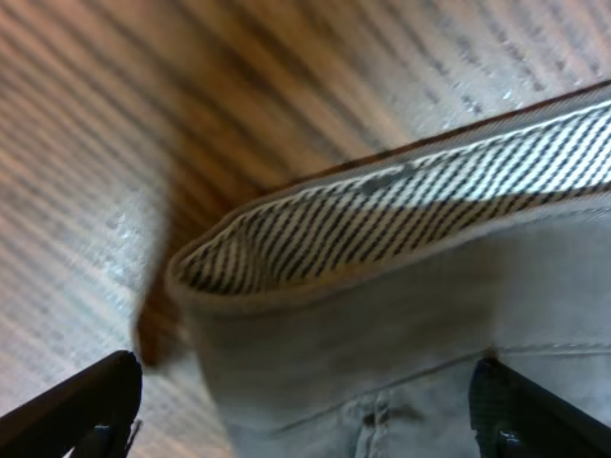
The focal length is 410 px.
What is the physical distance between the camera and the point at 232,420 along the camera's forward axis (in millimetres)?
101

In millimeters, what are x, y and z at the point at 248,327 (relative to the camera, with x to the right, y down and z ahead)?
(-12, 21, 90)

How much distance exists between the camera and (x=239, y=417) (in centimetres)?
10.0

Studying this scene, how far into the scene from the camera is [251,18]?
0.068m

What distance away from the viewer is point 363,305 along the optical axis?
0.088m

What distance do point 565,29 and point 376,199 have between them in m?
0.041

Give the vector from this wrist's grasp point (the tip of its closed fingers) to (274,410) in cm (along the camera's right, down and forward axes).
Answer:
(-0.7, 0.9, 0.3)

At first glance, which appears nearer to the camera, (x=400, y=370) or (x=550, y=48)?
(x=550, y=48)

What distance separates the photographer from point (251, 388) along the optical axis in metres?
0.096

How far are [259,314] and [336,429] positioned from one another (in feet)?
0.124

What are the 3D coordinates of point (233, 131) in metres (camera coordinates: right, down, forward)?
(-0.013, -0.018, 0.075)

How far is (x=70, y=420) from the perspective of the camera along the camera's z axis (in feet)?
0.227

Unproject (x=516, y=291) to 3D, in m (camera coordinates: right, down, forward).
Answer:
(0.044, 0.013, 0.085)

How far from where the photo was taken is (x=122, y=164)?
0.256ft

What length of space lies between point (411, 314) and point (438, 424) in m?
0.033

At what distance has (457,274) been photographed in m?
0.084

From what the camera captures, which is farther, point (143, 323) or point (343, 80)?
point (143, 323)

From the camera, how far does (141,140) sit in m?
0.076

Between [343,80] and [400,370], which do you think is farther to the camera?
[400,370]

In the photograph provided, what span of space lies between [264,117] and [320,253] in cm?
2.9

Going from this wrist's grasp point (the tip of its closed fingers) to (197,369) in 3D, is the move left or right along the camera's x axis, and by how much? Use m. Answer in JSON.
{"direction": "left", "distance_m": 0.025}

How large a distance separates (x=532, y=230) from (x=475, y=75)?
0.032 m

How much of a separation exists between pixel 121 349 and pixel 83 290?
0.65 inches

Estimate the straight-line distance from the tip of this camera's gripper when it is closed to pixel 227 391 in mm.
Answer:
19
